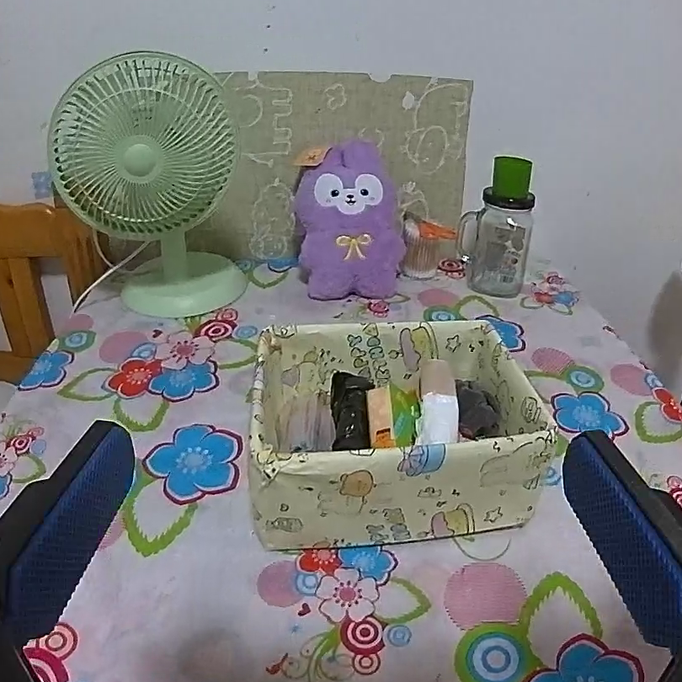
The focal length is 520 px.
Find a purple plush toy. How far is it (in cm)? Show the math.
Location: (347, 196)
Edges: (299, 225), (396, 216)
Span in pixels = sqrt((396 - 299)**2 + (225 - 216)**2) = 97 px
True span ~ 12.9 cm
Depth = focal length * true span / span in pixels = 520 * 12.9 / 97 = 69.2 cm
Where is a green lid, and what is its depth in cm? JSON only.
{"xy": [510, 181], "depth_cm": 64.1}
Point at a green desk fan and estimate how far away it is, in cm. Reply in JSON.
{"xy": [141, 131], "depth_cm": 48.9}
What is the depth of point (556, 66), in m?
0.707
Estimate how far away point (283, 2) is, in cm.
64.6
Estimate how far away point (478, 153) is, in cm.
75.9
